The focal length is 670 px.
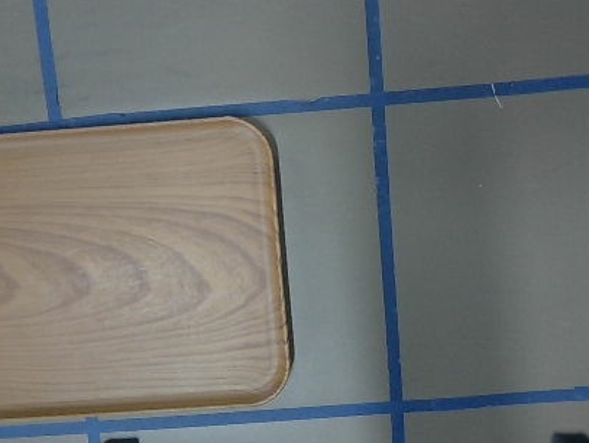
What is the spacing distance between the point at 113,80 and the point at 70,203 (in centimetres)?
9.9

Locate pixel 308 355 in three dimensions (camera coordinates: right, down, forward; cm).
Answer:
(1.1, 10.5, 52.8)

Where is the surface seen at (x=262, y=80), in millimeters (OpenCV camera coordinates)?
(-24, -106, 500)

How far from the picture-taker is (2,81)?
50.2 centimetres

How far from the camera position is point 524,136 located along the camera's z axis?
0.504 meters

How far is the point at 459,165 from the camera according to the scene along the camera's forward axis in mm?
507

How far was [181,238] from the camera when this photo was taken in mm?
515

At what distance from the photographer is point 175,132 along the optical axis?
50.5cm

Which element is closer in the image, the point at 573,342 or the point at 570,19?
the point at 570,19

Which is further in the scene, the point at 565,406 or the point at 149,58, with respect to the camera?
the point at 565,406

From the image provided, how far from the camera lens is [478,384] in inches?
20.89

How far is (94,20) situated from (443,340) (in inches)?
14.17

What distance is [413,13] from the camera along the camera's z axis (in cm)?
49.2

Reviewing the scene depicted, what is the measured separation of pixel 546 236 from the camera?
51.4cm

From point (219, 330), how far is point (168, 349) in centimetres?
4.3

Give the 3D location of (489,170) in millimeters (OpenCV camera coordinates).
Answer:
(147, -39, 508)

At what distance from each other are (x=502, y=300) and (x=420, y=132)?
0.145 m

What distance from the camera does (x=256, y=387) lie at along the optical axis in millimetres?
530

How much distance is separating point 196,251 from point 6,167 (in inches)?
6.20

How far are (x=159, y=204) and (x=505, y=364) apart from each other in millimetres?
296
